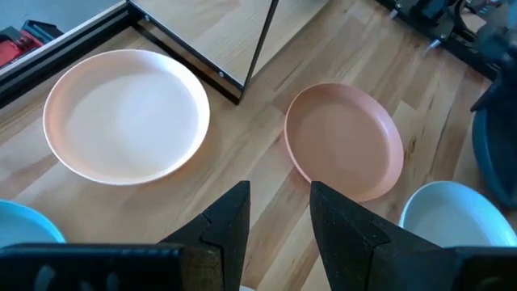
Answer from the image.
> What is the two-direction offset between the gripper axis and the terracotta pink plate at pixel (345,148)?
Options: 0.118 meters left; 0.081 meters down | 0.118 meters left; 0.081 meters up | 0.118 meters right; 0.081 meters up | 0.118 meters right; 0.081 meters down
0.118 meters right; 0.081 meters down
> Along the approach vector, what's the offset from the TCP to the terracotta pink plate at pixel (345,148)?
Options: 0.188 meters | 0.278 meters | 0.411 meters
0.278 meters
